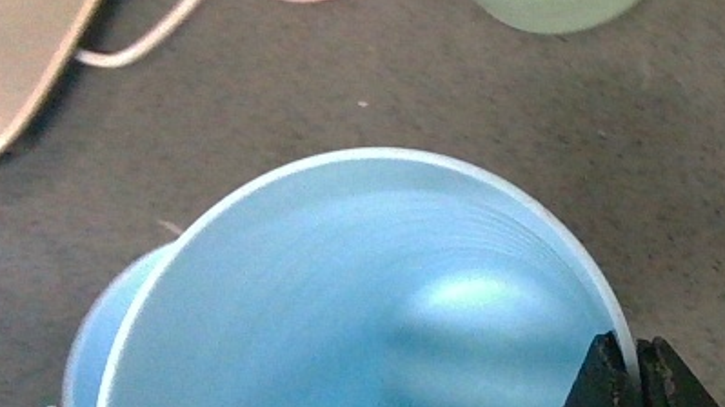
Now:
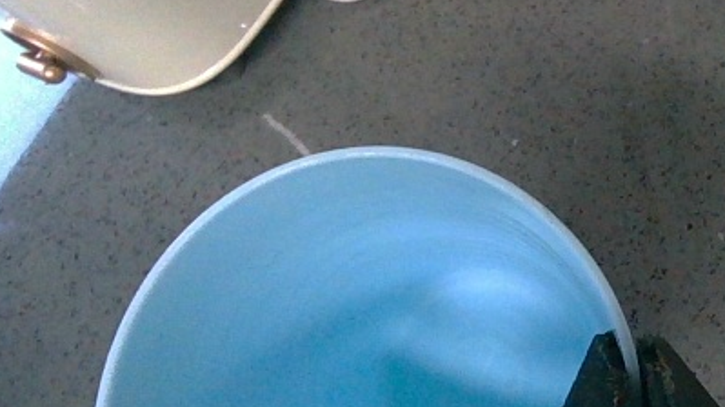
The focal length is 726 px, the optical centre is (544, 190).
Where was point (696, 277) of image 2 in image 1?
hidden
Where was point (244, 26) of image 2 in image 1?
[19, 101]
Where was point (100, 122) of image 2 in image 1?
out of view
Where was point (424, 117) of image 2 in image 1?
[195, 150]
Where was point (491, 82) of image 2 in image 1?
[249, 110]
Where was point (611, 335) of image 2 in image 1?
on the gripper
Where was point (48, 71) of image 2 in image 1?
out of view
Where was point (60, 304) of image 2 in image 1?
out of view
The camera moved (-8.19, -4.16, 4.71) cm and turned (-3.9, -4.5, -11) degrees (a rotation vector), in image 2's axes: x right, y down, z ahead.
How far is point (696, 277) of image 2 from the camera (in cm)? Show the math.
Match in image 1: hidden, so can't triangulate
Depth by eye ~ 26.6 cm
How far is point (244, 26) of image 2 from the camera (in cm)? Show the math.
Match in image 1: (19, 101)
Lens distortion: too large to triangulate
Depth by eye ~ 31.7 cm
